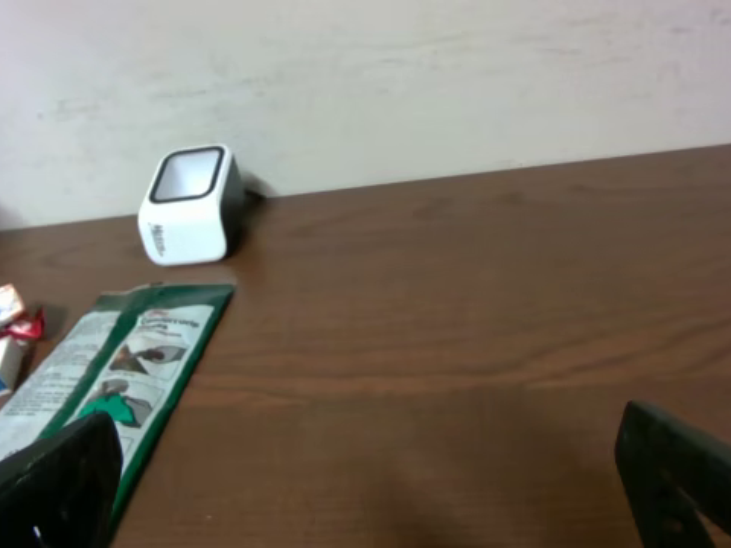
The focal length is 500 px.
- Guess how far the scanner is from the lens.
- ~0.487 m
- The gripper must shift which way to line up with the packet, left or right?
- left
- What is the projected distance from the fingertips to the packet along the approach direction?
- ~0.214 m
- Left or right of the claw is the scanner?
- left
